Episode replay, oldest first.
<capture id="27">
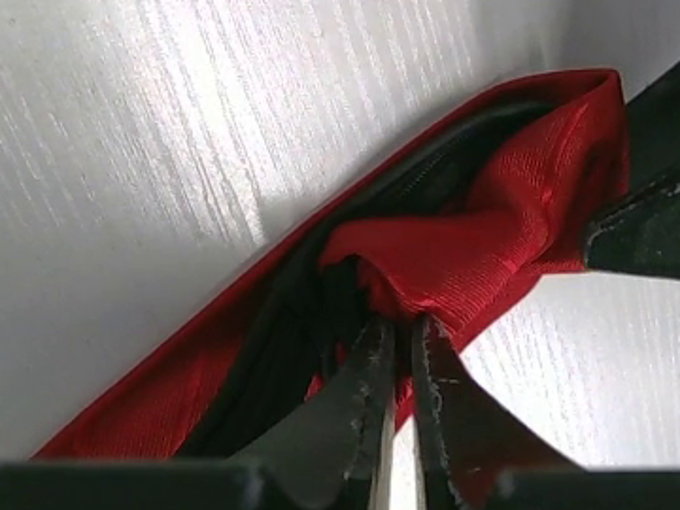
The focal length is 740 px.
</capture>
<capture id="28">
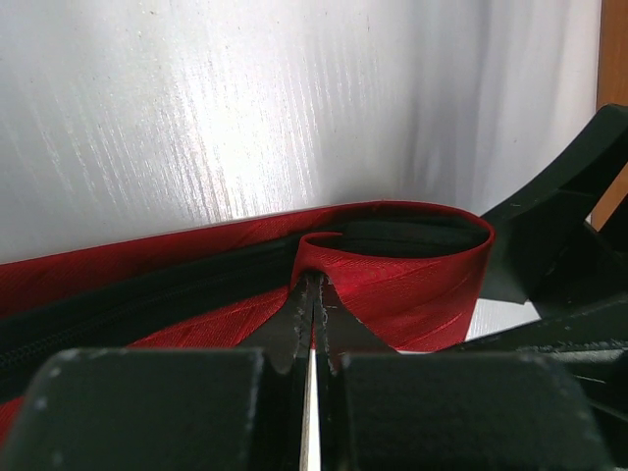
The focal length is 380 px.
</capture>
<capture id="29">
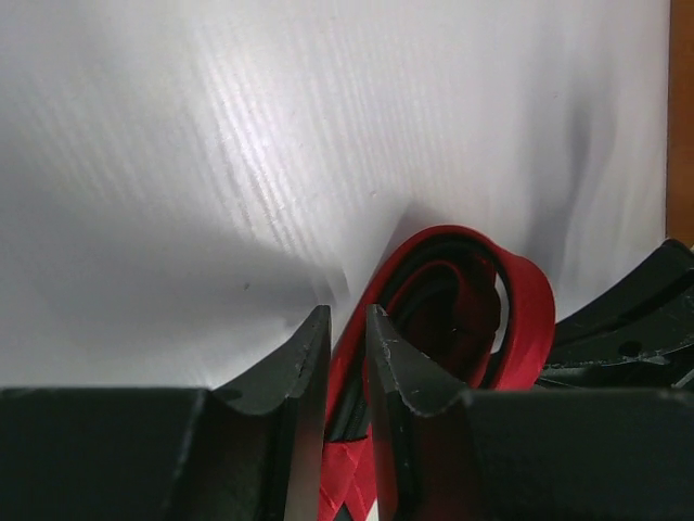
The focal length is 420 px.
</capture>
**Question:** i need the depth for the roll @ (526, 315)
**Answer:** 15.4cm

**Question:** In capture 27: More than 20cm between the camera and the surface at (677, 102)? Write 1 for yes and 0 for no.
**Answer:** 0

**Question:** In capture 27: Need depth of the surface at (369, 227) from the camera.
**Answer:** 14.4cm

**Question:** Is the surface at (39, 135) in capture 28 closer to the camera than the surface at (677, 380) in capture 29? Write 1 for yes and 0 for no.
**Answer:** 1

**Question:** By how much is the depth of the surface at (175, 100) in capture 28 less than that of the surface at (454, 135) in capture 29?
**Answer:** 5.9cm

